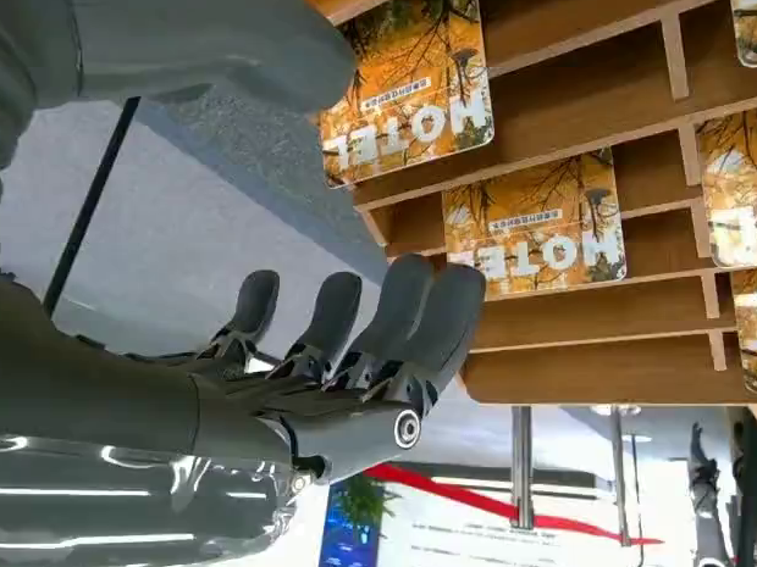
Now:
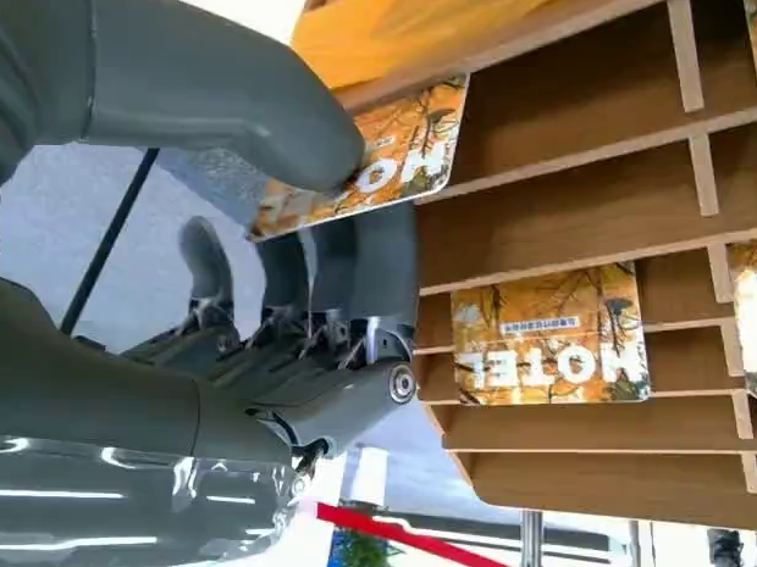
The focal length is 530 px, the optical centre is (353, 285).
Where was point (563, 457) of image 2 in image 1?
[549, 355]
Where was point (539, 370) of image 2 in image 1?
[525, 261]
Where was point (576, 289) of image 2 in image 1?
[559, 183]
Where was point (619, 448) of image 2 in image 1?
[600, 336]
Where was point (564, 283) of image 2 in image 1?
[548, 179]
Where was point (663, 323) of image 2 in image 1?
[639, 209]
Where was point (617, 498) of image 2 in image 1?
[600, 387]
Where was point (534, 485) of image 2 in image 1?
[523, 383]
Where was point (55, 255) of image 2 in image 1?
[40, 219]
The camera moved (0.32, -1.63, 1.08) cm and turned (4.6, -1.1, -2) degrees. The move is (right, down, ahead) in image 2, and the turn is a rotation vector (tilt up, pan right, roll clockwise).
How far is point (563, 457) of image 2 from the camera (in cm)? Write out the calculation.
Match in image 1: (549, 355)
Lens distortion: small
Without the rotation = (549, 355) rotated by (-4.6, 1.1, 2) degrees = (560, 407)
Parallax in y = 407 − 457 = -50 px
Pixels from centre = 407 − 285 = 122 px
Depth = (focal length × move down − pixels from centre × move ahead) ÷ parallax = (530 × (-1.63) − 122 × 1.08) ÷ (-50) = (-863.9 − 131.76) ÷ (-50) = -995.66 ÷ (-50) = 19.9 cm
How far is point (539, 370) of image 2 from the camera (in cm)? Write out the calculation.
Match in image 1: (525, 261)
Lens distortion: small
Without the rotation = (525, 261) rotated by (-4.6, 1.1, 2) degrees = (536, 310)
Parallax in y = 310 − 370 = -60 px
Pixels from centre = 310 − 285 = 25 px
Depth = (focal length × move down − pixels from centre × move ahead) ÷ parallax = (530 × (-1.63) − 25 × 1.08) ÷ (-60) = (-863.9 − 27) ÷ (-60) = -890.9 ÷ (-60) = 14.8 cm
